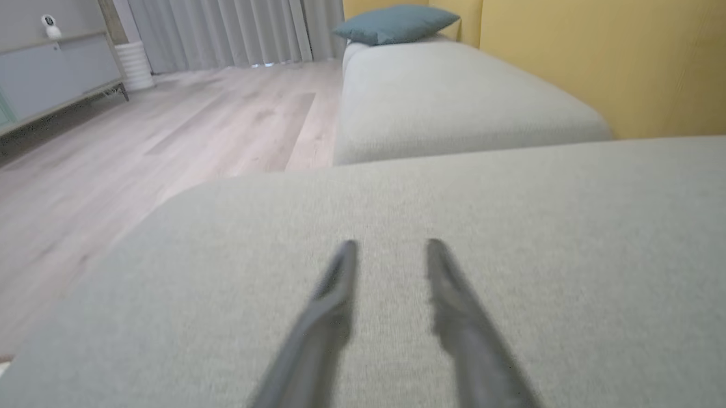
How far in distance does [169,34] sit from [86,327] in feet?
13.361

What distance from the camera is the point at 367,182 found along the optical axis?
409 mm

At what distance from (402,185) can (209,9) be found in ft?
12.617

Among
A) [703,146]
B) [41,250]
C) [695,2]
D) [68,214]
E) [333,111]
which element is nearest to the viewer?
[703,146]

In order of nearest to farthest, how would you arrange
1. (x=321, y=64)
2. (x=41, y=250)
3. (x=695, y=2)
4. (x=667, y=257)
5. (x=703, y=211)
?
(x=667, y=257)
(x=703, y=211)
(x=695, y=2)
(x=41, y=250)
(x=321, y=64)

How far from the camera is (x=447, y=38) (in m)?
1.646

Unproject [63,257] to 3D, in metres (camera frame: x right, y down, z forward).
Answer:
(-0.873, 0.158, 1.003)

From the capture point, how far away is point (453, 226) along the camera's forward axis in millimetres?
304

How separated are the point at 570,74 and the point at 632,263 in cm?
75.5

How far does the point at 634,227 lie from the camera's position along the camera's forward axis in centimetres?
26.9

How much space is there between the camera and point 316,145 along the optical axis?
60.83 inches

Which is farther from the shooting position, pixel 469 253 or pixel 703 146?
pixel 703 146

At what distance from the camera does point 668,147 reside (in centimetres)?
40.6

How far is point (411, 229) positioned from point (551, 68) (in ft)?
2.833

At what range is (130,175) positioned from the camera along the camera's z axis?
57.39 inches

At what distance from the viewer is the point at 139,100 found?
8.829 ft

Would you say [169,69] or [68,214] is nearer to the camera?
[68,214]

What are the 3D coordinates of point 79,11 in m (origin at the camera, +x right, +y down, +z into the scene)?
(-2.199, -1.499, 2.709)

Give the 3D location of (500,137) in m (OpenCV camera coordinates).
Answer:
(0.261, -0.126, 0.617)

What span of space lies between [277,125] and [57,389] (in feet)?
5.627

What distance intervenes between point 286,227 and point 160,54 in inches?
162.24

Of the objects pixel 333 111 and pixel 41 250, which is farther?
pixel 333 111

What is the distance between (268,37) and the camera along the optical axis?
3.501m
